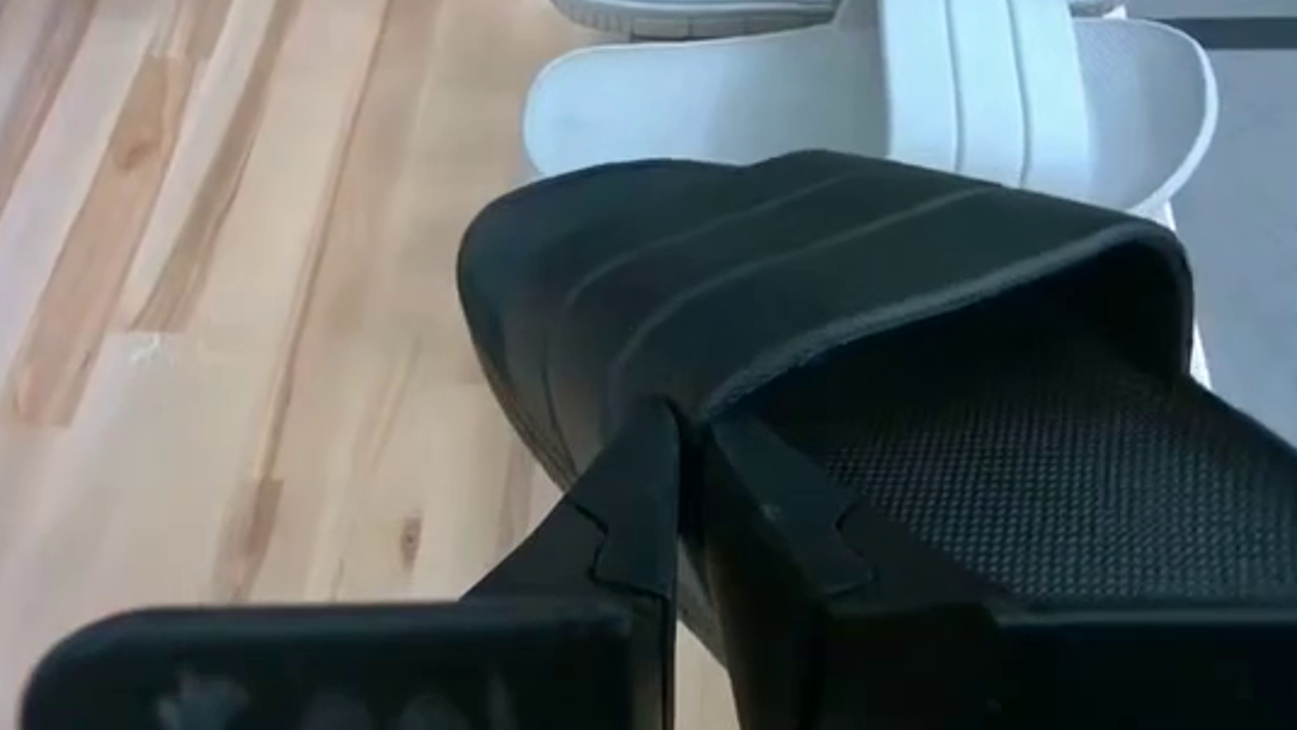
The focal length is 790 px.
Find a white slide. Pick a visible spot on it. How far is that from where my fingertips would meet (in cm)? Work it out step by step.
Where the fingertips would meet: pixel (706, 428), depth ≈ 10.9 cm
White slide: pixel (958, 81), depth ≈ 26.2 cm
Ahead = object depth - fingertip depth = 26.2 - 10.9 = 15.3 cm
Right of the fingertips ≈ 9.9 cm
Down from the fingertips ≈ -9.0 cm
Straight-line distance = √(ahead² + right² + down²) = √(15.3² + 9.9² + (-9.0)²) = 20.3 cm
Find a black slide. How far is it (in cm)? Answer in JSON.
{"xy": [1016, 345], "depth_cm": 14.8}
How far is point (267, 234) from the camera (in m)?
0.392
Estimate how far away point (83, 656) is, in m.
0.035
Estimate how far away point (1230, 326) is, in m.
1.214
